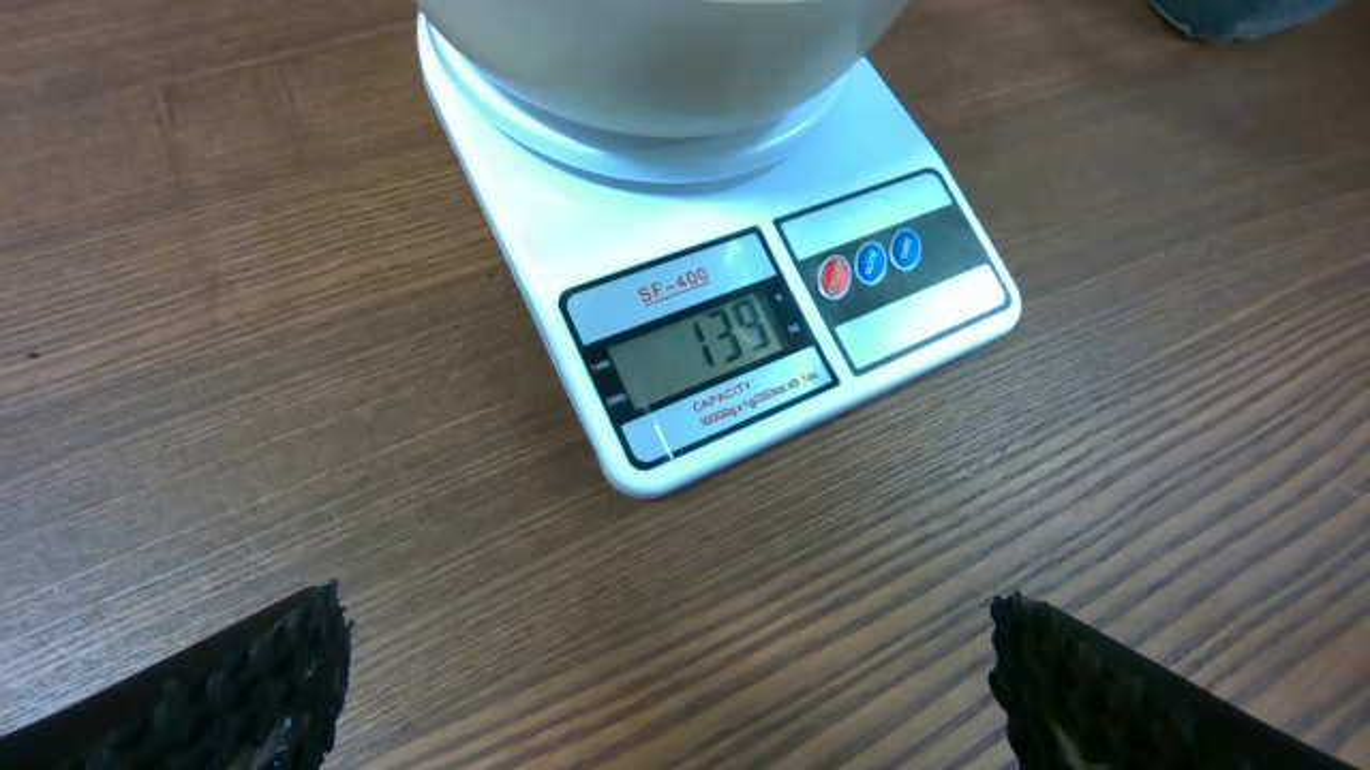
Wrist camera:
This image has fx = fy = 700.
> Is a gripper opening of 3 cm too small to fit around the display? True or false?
False
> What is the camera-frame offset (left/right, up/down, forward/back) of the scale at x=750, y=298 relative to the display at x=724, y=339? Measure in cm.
right by 0.8; up by 1.3; forward by 0.6
